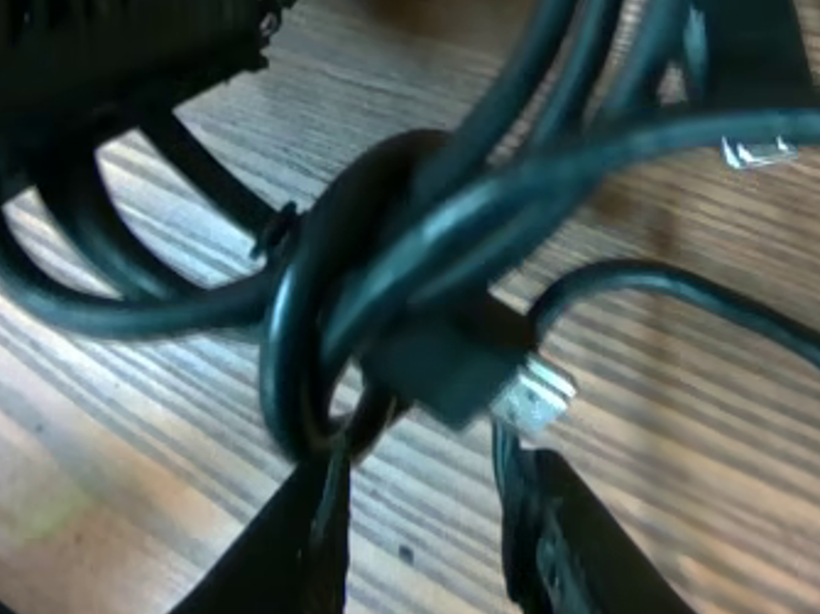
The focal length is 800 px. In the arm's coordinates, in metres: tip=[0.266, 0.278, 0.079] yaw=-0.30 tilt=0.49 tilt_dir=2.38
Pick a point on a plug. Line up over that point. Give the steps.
Plug: pixel (458, 363)
Spot straight below the gripper: (509, 400)
Offset right in the image ≈ -0.005 m
Offset up in the image ≈ 0.007 m
Image right, in the arm's axes = (cos(yaw), sin(yaw)) = (cos(-0.30), sin(-0.30)) = (0.955, -0.296)
Image up, in the arm's axes = (-sin(yaw), cos(yaw)) = (0.296, 0.955)
Move = offset right × image right + offset up × image up = -0.005 × (0.955, -0.296) + 0.007 × (0.296, 0.955) = (-0.003, 0.008) m
Target = tip + move = (0.266, 0.278) + (-0.003, 0.008) = (0.263, 0.286) m
Distance to move = √((-0.003)² + 0.008²) = 0.009 m
Lined up to begin with (within 0.02 m)? 0.009 < 0.02, so yes
